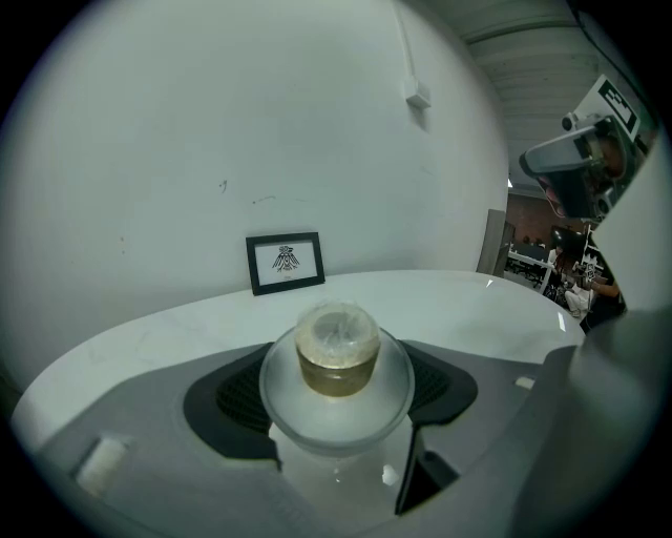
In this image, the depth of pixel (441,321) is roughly 245 millimeters.
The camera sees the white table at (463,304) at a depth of 290 millimeters.
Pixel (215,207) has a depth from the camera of 248 millimeters.
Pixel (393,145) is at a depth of 375 millimeters.
